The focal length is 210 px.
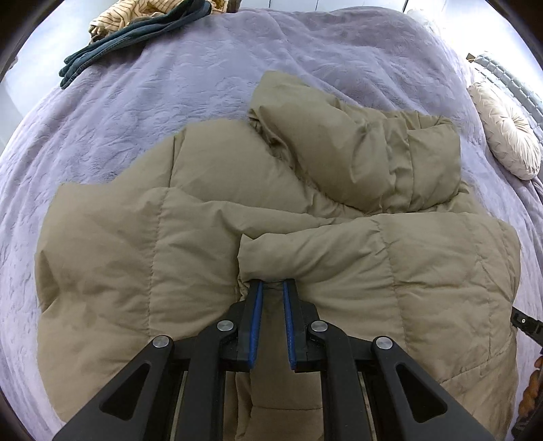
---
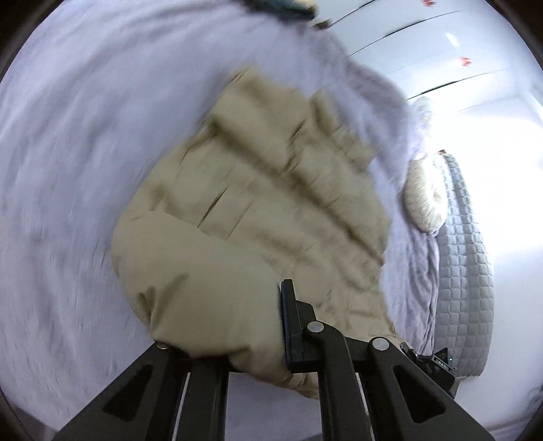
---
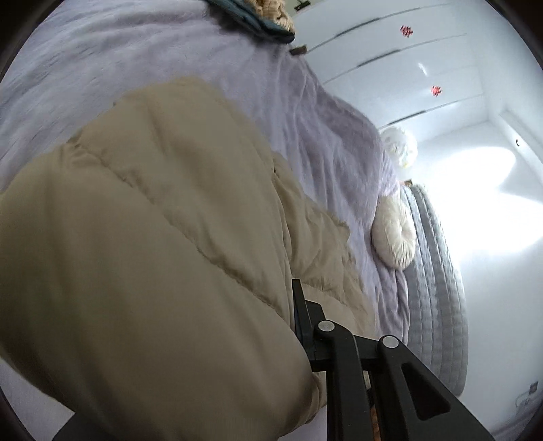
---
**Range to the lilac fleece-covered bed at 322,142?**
572 mm

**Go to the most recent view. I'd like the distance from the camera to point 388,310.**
733 mm

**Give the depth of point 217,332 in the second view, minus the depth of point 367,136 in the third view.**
-649 mm

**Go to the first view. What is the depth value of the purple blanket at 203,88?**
209 mm

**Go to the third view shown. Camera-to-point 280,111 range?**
472 mm

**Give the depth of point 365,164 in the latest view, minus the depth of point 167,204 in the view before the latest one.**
539 mm

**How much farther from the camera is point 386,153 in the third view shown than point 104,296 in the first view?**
818 mm

